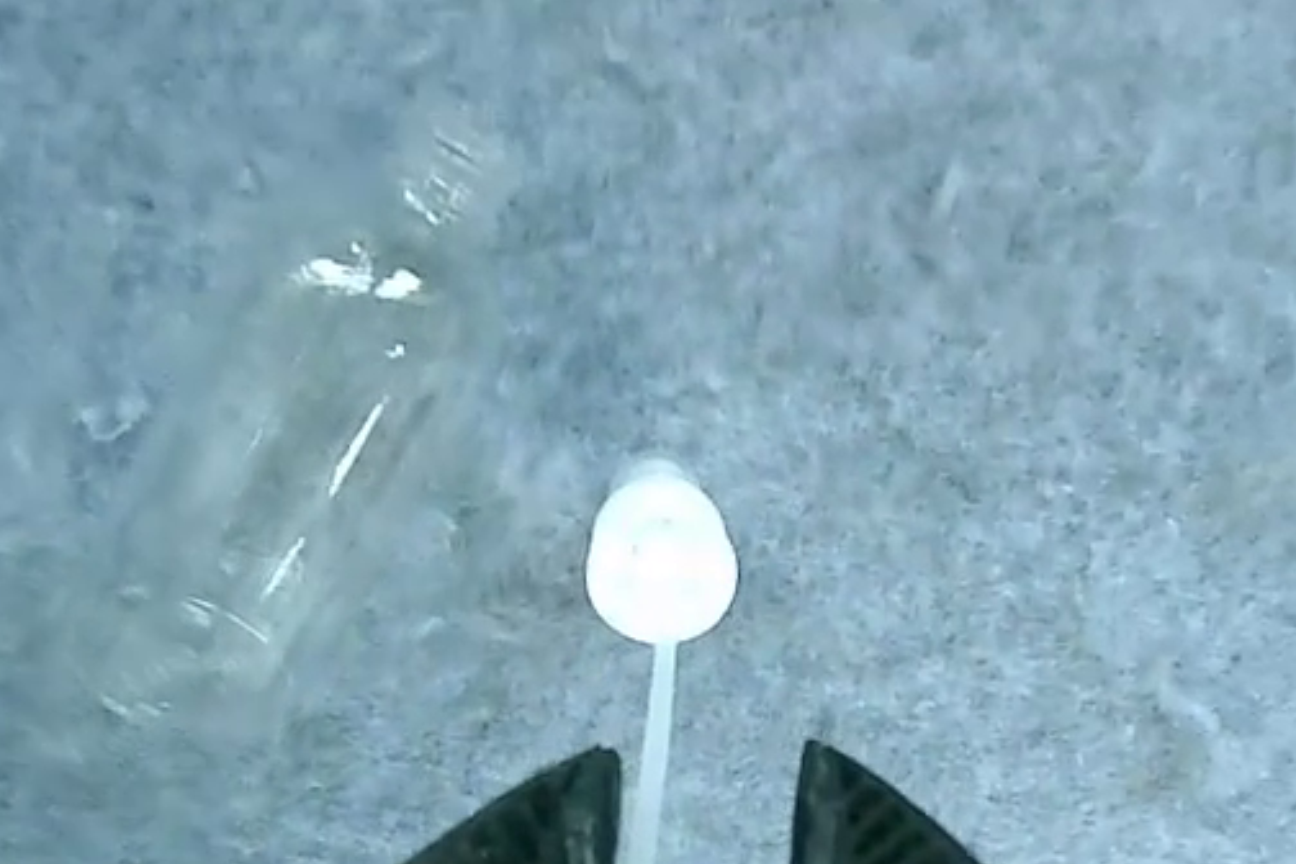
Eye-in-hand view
Please work out how wide the bottle is.
Answer: 4.6cm
Could you estimate how far the bottle is from the camera?
Answer: 21.0cm
